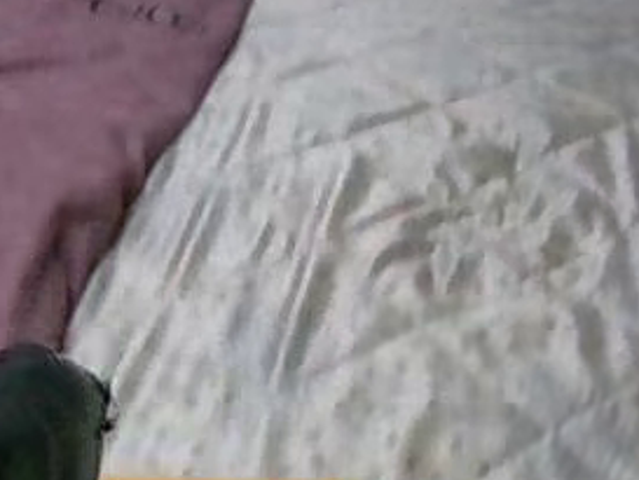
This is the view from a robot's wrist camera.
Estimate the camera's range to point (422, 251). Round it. approximately 57 centimeters
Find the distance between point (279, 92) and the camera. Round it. approximately 73 centimeters
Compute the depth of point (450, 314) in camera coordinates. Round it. approximately 52 centimeters
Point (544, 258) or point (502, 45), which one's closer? point (544, 258)
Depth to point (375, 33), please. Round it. approximately 82 centimeters
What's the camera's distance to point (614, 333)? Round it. approximately 51 centimeters
